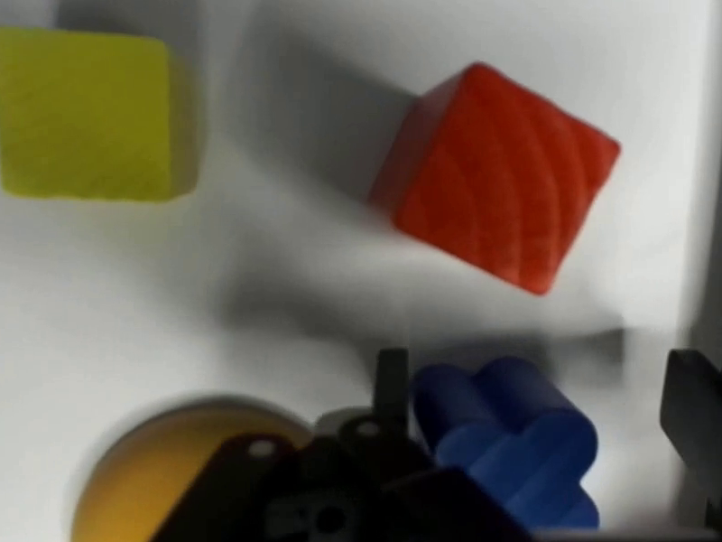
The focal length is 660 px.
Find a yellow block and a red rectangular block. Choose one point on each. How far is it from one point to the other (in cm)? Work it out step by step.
Yellow block: at (94, 88), depth ≈ 11.8 cm
Red rectangular block: at (499, 165), depth ≈ 10.3 cm
Offset across the image ≈ 7.2 cm
Depth offset = 11.8 − 10.3 = 1.5 cm
Distance = √(offset across the image² + depth offset²) = √(7.2² + 1.5²) = 7.4 cm
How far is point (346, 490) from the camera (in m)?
0.115
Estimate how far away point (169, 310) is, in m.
0.157
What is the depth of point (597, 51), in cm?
15.7
